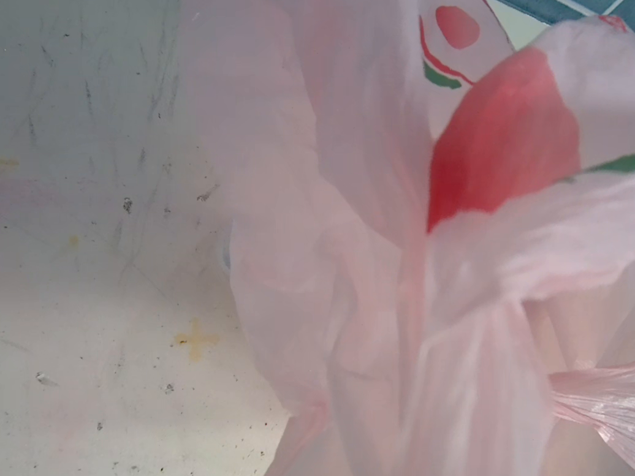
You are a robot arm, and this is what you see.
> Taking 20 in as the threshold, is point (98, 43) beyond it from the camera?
no
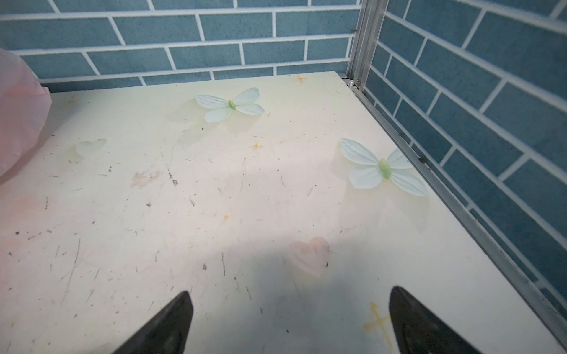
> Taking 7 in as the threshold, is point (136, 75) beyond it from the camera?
yes
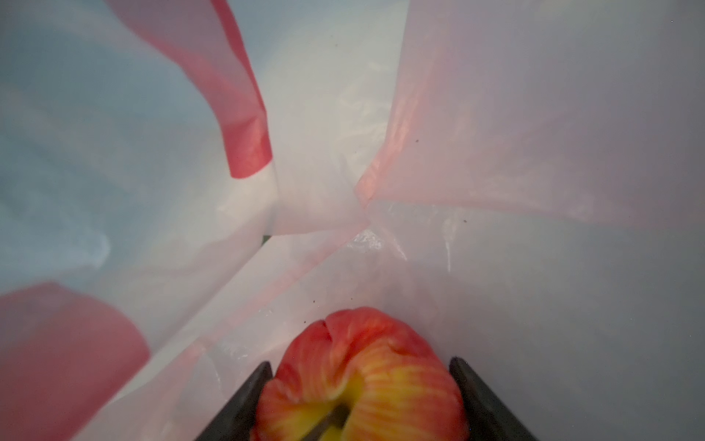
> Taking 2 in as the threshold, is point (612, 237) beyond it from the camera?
yes
